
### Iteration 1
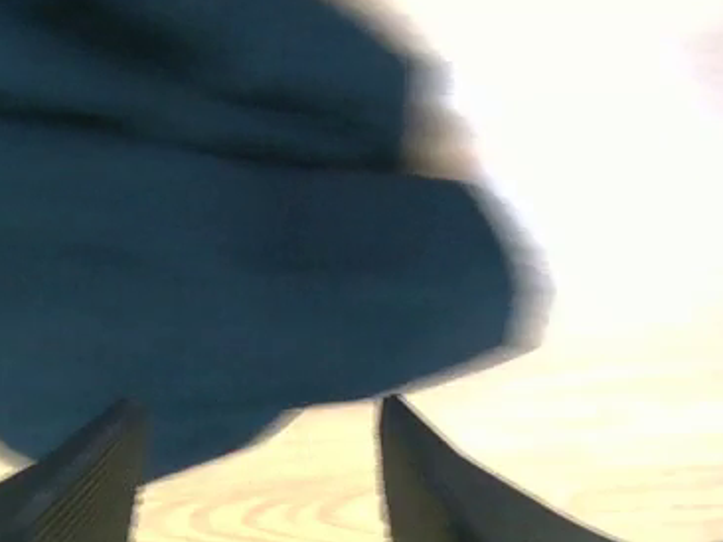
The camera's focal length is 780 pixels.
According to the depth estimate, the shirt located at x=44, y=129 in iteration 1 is 19.6 centimetres from the camera.

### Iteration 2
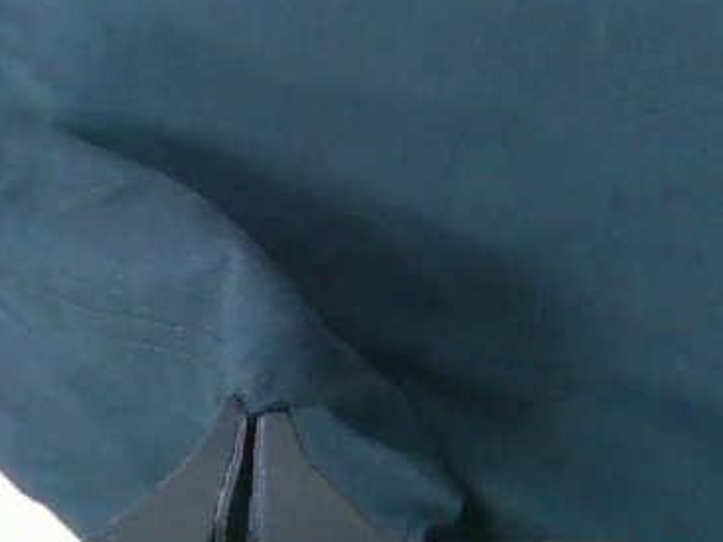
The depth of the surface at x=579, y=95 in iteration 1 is 21.3 centimetres.
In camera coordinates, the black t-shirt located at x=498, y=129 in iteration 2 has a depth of 19.1 centimetres.
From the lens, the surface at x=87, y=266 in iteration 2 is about 19.3 centimetres away.
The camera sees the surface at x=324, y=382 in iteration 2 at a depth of 15.5 centimetres.
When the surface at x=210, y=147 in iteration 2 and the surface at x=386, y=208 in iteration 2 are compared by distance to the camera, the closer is the surface at x=386, y=208 in iteration 2.
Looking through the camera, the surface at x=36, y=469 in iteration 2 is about 29.1 centimetres away.
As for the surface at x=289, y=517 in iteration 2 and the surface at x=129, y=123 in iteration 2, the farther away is the surface at x=129, y=123 in iteration 2.
